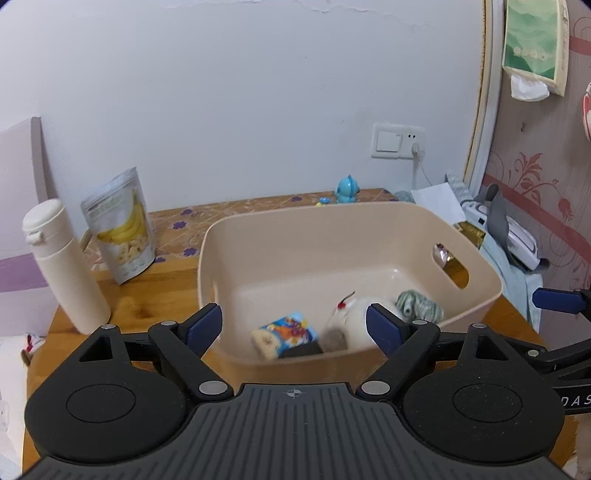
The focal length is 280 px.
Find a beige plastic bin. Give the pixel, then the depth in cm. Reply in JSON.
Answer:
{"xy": [296, 244], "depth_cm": 35.0}

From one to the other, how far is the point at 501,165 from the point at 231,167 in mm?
763

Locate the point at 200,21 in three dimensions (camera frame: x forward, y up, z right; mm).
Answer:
(373, 417, -177)

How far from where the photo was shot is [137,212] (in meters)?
0.38

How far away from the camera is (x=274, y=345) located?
10.65 inches

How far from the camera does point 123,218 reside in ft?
1.15

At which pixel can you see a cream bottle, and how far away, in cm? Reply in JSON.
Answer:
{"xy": [63, 266], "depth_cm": 22.4}

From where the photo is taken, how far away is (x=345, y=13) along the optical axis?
42.7 cm

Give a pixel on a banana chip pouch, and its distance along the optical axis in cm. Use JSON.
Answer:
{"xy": [120, 225], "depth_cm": 34.8}

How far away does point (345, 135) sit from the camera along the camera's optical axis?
59.5 cm

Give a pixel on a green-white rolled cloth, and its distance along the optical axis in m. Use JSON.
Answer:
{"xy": [421, 307], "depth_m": 0.266}

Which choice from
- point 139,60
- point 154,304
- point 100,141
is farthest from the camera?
point 100,141

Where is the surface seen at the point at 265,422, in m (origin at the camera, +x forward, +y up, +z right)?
(0.049, -0.038, -0.006)

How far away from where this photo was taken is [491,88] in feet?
1.86

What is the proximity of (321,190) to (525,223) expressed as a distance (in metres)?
0.60

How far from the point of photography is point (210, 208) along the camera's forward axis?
57.3cm

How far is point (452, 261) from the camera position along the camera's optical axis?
0.37 meters

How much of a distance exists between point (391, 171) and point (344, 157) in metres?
0.15

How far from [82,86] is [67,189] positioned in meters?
0.23

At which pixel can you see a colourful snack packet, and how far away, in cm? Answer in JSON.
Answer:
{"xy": [286, 332], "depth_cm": 28.6}

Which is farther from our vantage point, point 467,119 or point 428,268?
point 467,119

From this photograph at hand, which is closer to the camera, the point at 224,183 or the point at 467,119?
the point at 224,183
